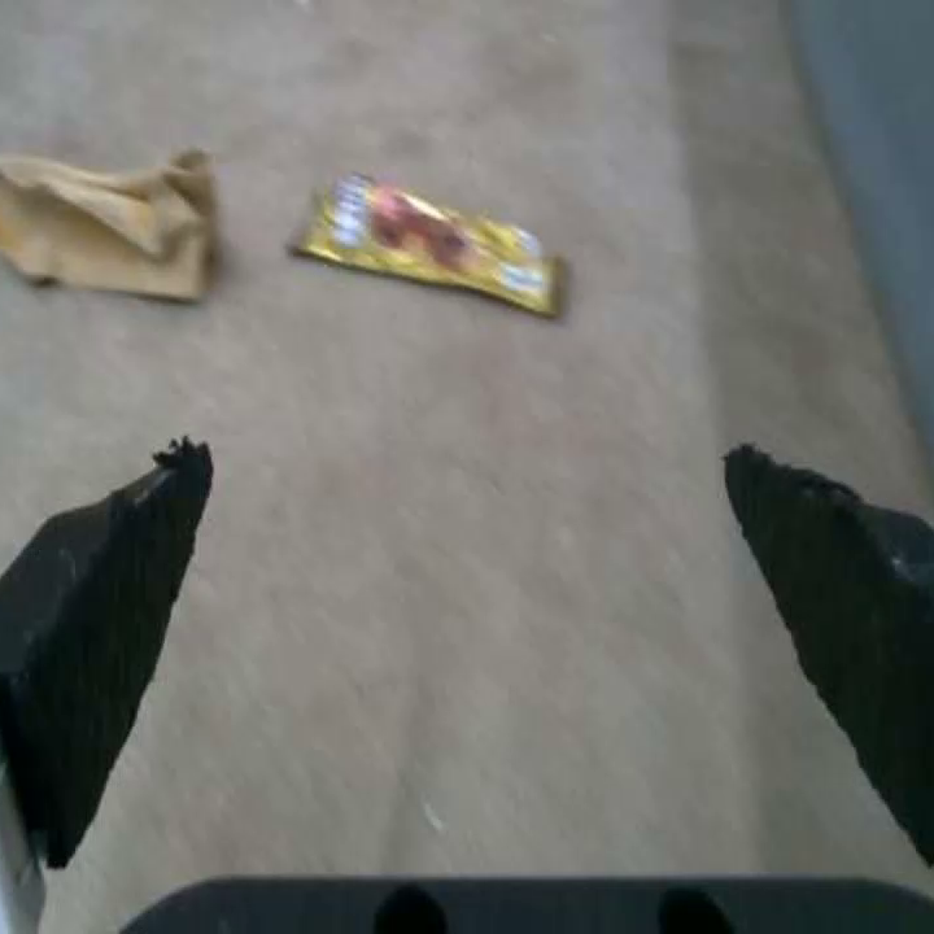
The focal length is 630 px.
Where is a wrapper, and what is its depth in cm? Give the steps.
Location: (432, 248)
Edges: (313, 210), (559, 280)
Size in pixels = sqrt((559 - 313)^2 + (280 - 210)^2) = 256 px
Real size: about 19.6 cm
Distance = focal length * real size / size in pixels = 630 * 19.6 / 256 = 48.2 cm
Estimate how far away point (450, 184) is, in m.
0.535
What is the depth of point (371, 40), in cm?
67.3
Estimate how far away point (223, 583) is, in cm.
33.9
